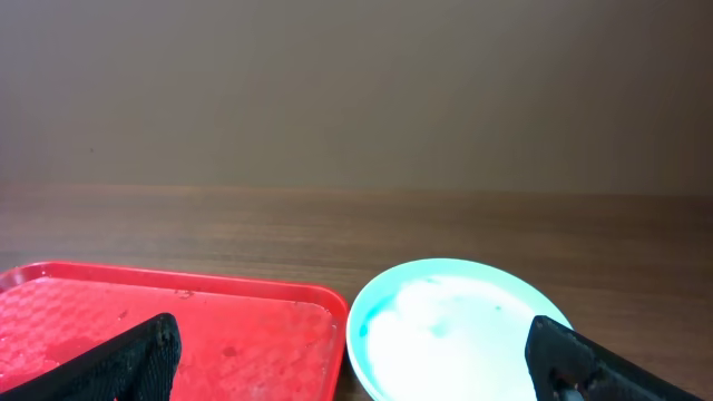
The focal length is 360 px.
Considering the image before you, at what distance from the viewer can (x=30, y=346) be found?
0.326 meters

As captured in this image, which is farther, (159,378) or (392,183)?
(392,183)

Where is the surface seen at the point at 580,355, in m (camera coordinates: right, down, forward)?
(0.047, 0.032, 0.073)

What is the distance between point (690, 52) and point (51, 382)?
2.287 feet

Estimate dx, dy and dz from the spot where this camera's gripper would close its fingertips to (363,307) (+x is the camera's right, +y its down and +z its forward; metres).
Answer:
(0.010, 0.065, 0.237)

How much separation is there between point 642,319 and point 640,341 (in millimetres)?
34

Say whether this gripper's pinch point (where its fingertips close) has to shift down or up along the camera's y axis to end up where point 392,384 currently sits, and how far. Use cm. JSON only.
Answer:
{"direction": "down", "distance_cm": 10.8}

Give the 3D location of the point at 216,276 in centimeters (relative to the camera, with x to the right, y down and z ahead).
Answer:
(-14.8, 8.4, 39.0)

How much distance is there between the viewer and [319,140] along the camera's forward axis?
23.78 inches

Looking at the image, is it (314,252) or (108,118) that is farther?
(108,118)

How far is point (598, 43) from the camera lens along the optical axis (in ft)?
1.613

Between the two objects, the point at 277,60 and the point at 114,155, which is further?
the point at 114,155

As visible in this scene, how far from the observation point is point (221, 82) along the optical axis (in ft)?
1.909

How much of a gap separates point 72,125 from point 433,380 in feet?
2.403

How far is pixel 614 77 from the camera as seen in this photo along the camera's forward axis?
1.663ft

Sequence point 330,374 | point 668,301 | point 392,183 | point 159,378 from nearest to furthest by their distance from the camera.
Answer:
point 159,378, point 330,374, point 668,301, point 392,183

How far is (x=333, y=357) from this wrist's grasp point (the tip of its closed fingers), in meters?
0.228

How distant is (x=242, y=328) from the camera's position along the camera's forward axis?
339 mm

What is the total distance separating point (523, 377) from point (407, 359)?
3.53 inches

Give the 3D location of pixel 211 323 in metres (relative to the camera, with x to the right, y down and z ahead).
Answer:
(-0.137, 0.120, 0.346)

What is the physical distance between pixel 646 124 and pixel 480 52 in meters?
0.270

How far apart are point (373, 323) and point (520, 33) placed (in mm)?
439

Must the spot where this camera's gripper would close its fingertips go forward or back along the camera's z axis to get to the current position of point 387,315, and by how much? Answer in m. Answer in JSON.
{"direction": "forward", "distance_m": 0.240}

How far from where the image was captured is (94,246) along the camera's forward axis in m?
0.483

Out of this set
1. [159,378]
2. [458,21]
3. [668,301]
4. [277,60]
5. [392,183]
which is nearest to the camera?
[159,378]

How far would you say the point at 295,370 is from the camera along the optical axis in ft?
0.972

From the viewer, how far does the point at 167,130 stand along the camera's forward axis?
2.065 ft
